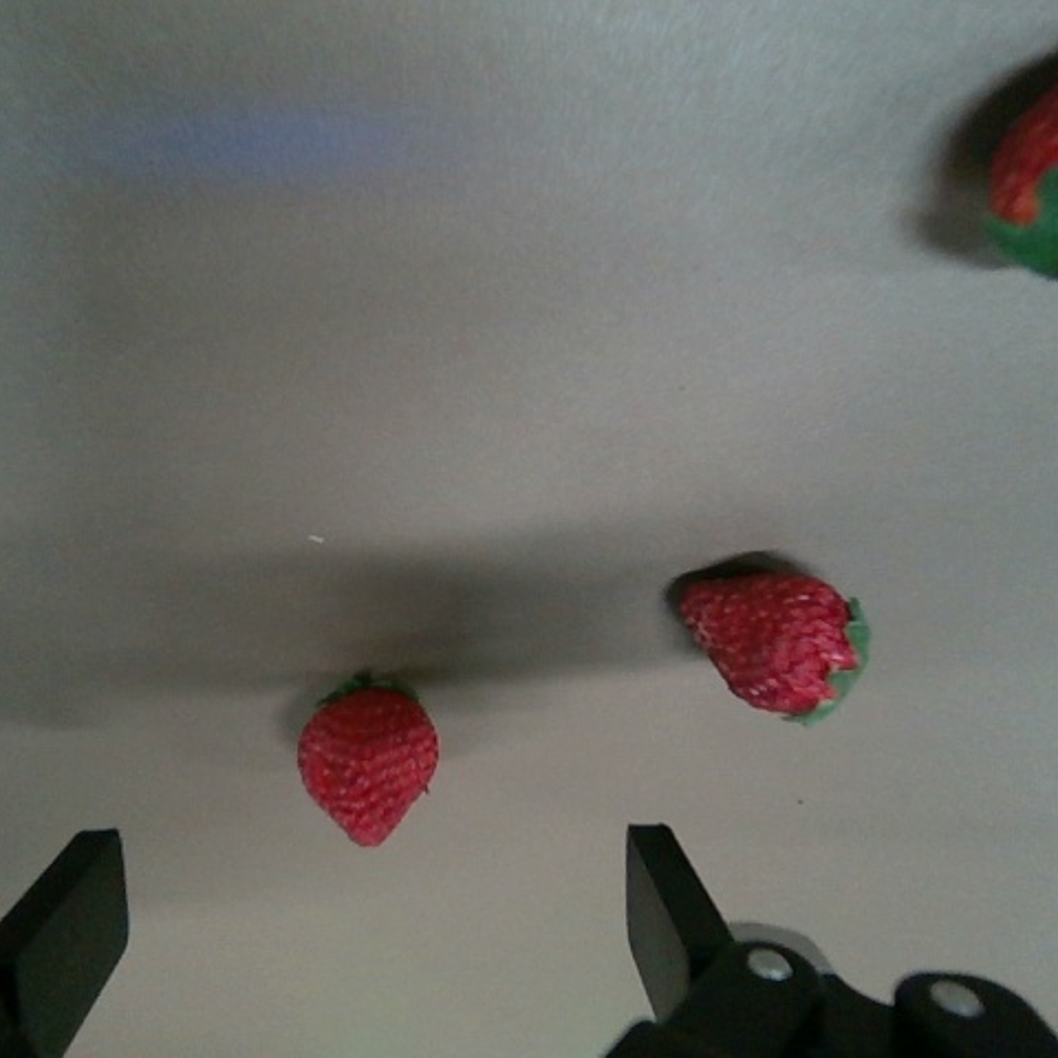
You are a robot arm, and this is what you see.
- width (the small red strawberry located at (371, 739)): 3.0 cm
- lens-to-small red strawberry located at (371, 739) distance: 18.7 cm
